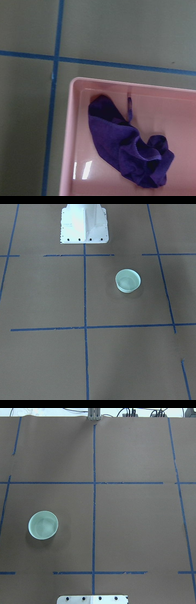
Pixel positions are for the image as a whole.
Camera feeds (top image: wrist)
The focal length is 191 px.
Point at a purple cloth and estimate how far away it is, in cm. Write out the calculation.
Location: (129, 146)
Edge pixels: (88, 111), (166, 175)
Apparent size = sqrt((166 - 88)**2 + (175 - 111)**2) = 101 px
True size ~ 20.4 cm
Distance from the camera = focal length * true size / apparent size = 191 * 20.4 / 101 = 38.6 cm
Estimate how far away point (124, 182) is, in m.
0.416
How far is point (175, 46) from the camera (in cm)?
44.1
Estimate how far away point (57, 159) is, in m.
0.403
